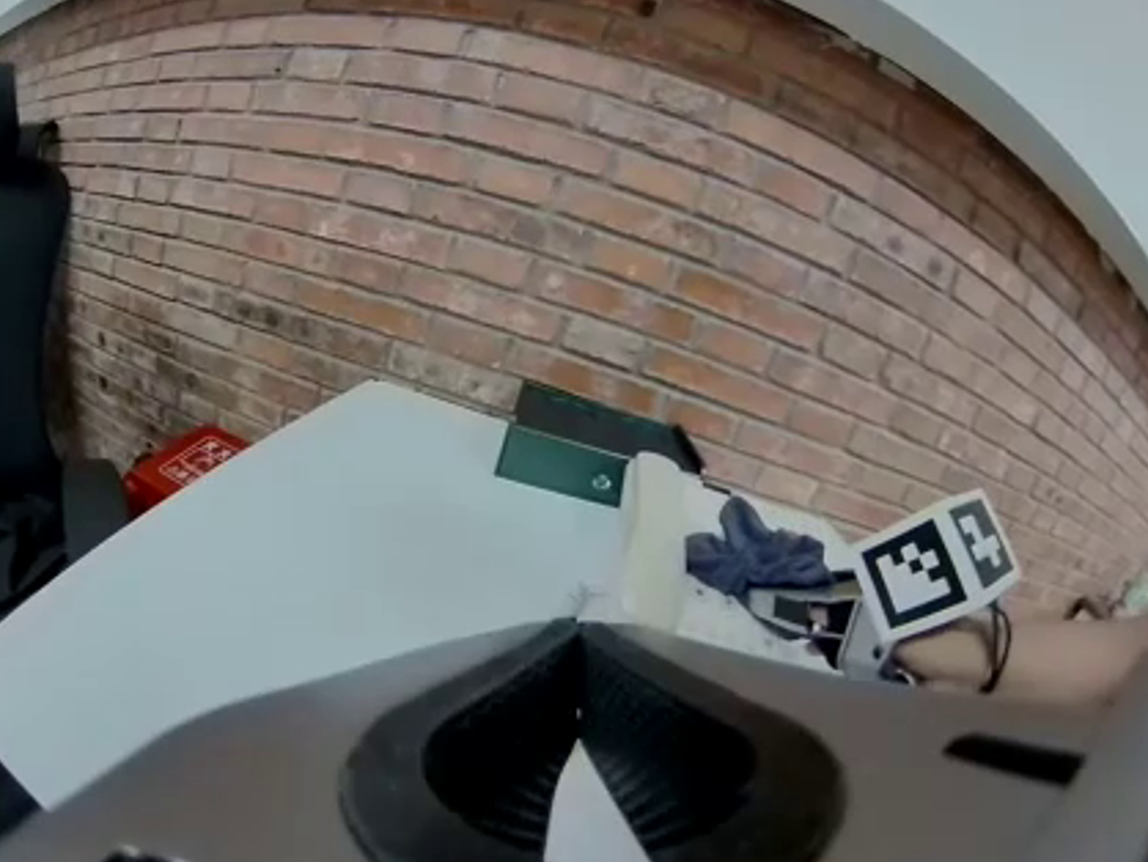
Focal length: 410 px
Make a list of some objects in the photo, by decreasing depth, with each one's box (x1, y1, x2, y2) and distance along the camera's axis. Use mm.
1. dark green box: [494, 382, 703, 505], 466 mm
2. blue-grey cloth: [687, 497, 835, 598], 333 mm
3. white marker cube: [851, 491, 1019, 651], 176 mm

